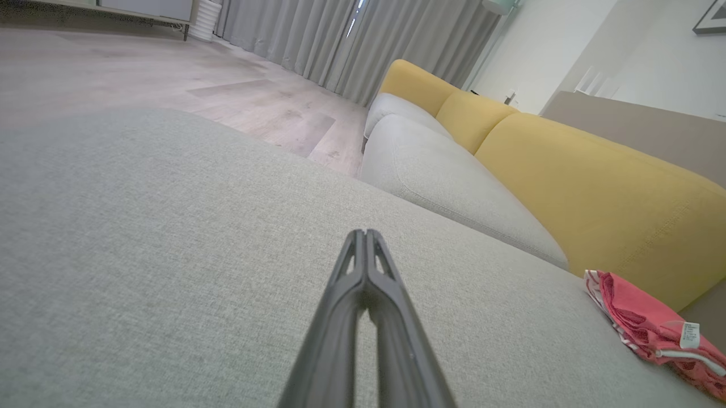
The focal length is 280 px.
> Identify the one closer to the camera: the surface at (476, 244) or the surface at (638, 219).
the surface at (476, 244)
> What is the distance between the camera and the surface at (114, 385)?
about 11.7 centimeters
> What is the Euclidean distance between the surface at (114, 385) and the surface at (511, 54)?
about 310.9 centimeters
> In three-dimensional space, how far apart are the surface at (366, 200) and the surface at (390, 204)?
about 4.8 centimeters
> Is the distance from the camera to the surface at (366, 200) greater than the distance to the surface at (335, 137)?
no
